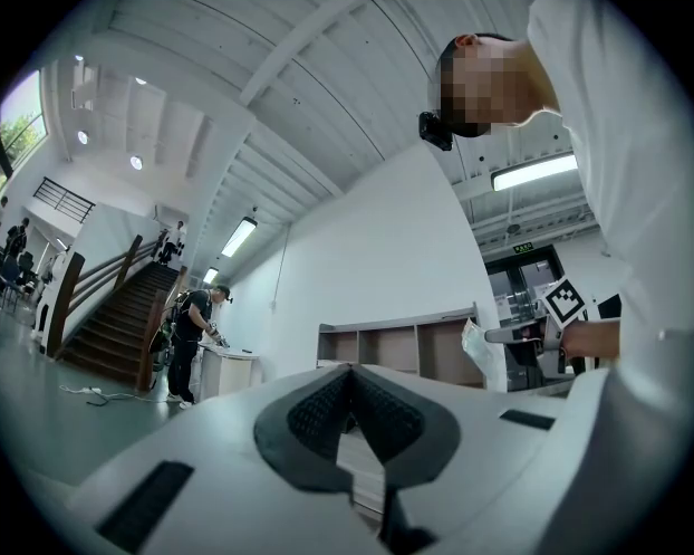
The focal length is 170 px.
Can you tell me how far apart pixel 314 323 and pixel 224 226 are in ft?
7.978

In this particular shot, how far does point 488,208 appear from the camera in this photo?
1.841 m

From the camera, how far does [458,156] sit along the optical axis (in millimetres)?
1336

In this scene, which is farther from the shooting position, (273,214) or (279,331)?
(273,214)

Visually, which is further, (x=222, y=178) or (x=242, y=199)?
(x=242, y=199)

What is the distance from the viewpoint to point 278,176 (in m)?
1.714

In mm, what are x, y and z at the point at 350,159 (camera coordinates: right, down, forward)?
(39, -1206, 1507)

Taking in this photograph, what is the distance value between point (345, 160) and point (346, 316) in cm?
152.0

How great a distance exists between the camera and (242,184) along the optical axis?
1758 millimetres

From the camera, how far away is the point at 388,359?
0.820m

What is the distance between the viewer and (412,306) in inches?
33.65

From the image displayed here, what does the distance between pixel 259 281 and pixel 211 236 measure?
4.729 feet

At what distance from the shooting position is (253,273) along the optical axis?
9.283 feet

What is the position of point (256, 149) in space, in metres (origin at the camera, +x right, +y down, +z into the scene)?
(-0.943, -1.340, 1.375)

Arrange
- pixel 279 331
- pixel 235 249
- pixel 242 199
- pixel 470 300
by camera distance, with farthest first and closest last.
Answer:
pixel 235 249 > pixel 242 199 > pixel 279 331 > pixel 470 300

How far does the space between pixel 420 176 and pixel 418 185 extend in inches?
3.94

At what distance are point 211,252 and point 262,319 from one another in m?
2.468

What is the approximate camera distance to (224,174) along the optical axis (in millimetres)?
1539

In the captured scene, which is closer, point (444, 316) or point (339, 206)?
point (444, 316)

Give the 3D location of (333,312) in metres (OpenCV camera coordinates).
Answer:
(-0.103, 0.255, 1.218)

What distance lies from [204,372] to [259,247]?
2239 millimetres

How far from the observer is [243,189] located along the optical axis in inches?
71.53

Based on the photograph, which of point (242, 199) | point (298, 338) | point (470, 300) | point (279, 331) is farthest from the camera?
point (242, 199)
